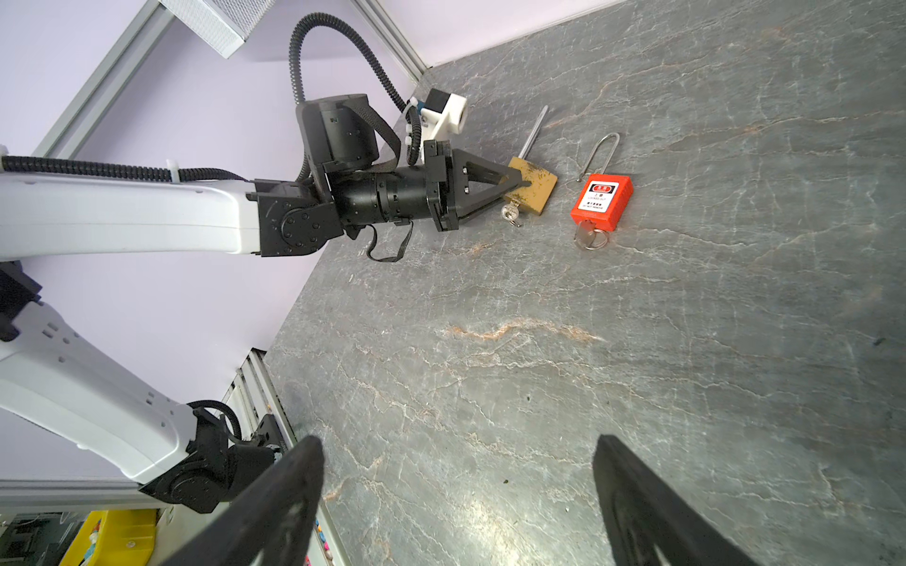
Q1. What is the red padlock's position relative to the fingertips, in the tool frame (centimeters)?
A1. Right: 13.6 cm, up: 0.9 cm, forward: 22.4 cm

